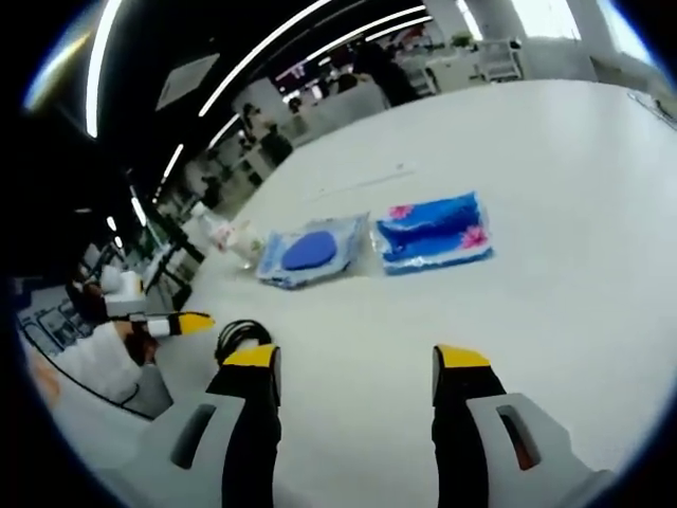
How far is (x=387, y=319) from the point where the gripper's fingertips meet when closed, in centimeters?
9.8

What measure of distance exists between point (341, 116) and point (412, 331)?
110.8cm

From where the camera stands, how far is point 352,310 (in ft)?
0.817

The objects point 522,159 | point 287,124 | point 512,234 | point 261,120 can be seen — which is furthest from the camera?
point 261,120

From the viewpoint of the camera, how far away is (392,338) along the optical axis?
0.203 m

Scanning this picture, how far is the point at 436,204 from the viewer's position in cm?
28.8

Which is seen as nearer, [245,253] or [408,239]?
[408,239]

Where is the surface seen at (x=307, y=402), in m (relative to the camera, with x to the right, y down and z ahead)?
(-0.046, 0.164, 0.191)

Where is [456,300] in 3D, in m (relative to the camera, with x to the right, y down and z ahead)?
(0.102, 0.051, 0.195)

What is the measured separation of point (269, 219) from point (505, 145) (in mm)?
587

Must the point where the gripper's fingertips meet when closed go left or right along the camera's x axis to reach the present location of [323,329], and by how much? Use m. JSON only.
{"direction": "left", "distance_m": 0.044}

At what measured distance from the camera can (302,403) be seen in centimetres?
19.2

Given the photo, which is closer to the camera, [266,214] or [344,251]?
[344,251]

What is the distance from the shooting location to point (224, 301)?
416 mm

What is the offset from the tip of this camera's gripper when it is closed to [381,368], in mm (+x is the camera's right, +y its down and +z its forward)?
(17, 58, 58)

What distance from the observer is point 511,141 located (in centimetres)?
30.3

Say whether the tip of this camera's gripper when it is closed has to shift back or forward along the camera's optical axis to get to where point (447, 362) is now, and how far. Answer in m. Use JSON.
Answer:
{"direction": "back", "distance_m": 0.048}

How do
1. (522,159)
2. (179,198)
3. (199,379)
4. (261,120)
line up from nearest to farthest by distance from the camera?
(522,159)
(199,379)
(261,120)
(179,198)

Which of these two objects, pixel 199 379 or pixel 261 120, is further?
pixel 261 120

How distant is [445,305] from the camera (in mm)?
198

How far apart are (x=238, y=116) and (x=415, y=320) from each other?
476.3cm

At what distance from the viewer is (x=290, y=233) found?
427 millimetres

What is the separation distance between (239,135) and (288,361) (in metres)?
4.685

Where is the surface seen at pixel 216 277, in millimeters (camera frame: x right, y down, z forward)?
(-364, 83, 524)

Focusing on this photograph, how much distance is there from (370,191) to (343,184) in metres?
0.103

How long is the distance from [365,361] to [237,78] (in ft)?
15.838

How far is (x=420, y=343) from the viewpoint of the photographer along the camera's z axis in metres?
0.185
